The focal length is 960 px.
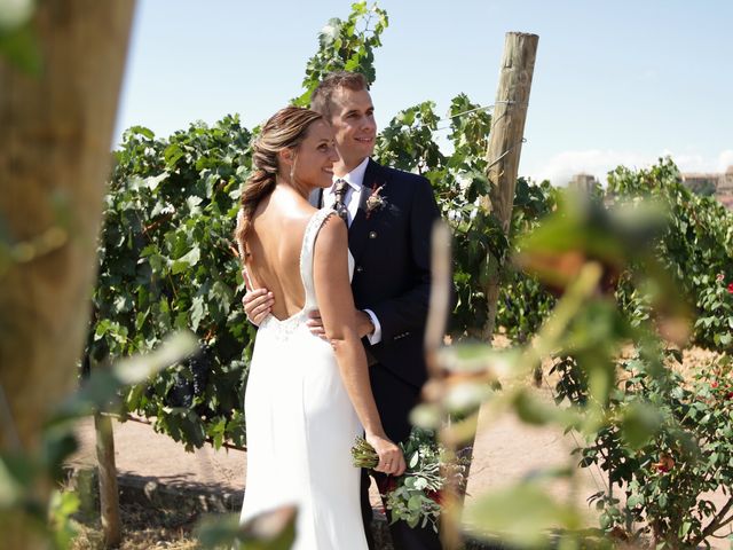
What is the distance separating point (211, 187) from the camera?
4562 millimetres

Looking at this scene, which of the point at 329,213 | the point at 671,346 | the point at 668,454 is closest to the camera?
the point at 329,213

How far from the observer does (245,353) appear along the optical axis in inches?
175

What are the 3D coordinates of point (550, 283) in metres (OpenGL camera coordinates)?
(0.09, 0.00, -0.46)

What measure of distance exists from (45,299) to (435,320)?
0.20 metres

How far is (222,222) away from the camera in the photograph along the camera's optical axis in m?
4.35

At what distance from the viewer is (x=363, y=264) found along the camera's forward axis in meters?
3.39

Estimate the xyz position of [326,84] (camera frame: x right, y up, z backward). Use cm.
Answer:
(-15, 73, -367)

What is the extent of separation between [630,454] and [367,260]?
58.3 inches

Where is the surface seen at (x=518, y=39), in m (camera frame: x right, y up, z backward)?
(0.61, 0.95, -3.84)

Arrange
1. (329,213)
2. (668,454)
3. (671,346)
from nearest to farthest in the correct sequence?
1. (329,213)
2. (668,454)
3. (671,346)

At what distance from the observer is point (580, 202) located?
39 cm

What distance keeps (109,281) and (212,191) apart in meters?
0.82

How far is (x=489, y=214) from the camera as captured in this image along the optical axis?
399 cm

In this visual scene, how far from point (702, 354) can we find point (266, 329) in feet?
34.4

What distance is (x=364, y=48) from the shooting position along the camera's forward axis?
14.5 feet

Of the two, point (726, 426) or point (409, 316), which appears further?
point (726, 426)

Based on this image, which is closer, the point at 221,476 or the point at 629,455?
the point at 629,455

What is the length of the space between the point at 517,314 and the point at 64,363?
42.5 feet

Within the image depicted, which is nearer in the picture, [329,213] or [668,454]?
[329,213]

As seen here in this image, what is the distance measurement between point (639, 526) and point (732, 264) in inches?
263

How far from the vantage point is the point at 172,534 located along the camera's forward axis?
526 cm

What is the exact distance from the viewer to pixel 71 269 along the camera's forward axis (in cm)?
49
